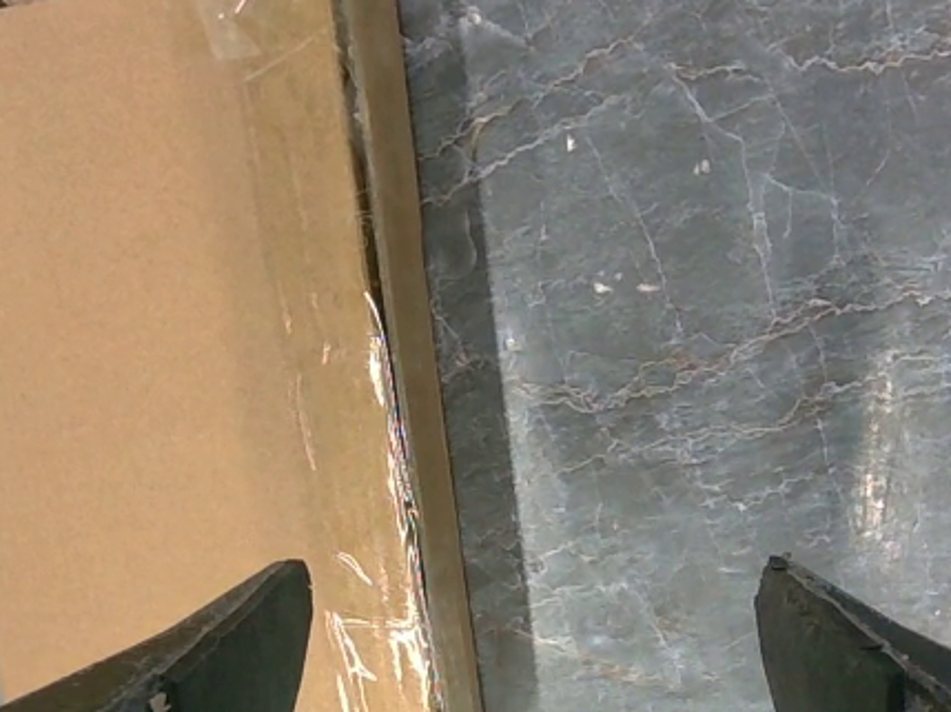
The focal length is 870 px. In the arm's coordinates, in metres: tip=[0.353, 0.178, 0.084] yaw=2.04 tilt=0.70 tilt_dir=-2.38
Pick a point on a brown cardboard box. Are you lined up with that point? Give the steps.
Brown cardboard box: pixel (140, 200)
Where the gripper would land if it went straight down: (598, 490)
Offset right in the picture ≈ -0.094 m
Offset up in the picture ≈ 0.069 m
Picture right, in the arm's axes = (cos(yaw), sin(yaw)) = (cos(2.04), sin(2.04)) = (-0.452, 0.892)
Picture up, in the arm's axes = (-sin(yaw), cos(yaw)) = (-0.892, -0.452)
Move = offset right × picture right + offset up × picture up = -0.094 × (-0.452, 0.892) + 0.069 × (-0.892, -0.452) = (-0.019, -0.115) m
New position = tip + move = (0.353, 0.178) + (-0.019, -0.115) = (0.334, 0.063) m
Distance to move = √((-0.019)² + (-0.115)²) = 0.117 m
Lined up (within 0.02 m)? 0.117 ≥ 0.02, so no
